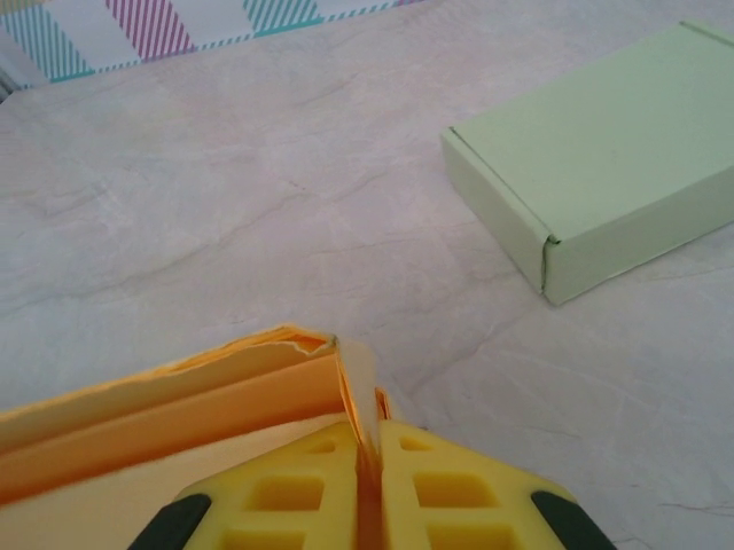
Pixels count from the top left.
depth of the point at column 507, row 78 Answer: approximately 33.1 cm
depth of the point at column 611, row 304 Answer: approximately 20.7 cm
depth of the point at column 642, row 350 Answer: approximately 19.1 cm
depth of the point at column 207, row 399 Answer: approximately 10.1 cm
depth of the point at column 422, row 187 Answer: approximately 28.7 cm
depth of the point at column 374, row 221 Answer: approximately 28.1 cm
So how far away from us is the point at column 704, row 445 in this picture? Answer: approximately 16.5 cm
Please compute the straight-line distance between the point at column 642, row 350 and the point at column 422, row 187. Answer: approximately 15.4 cm
